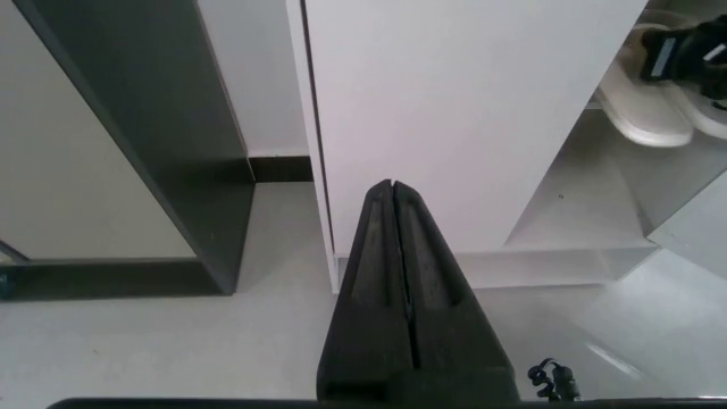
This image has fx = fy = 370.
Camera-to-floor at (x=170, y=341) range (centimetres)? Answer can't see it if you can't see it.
~65.7 cm
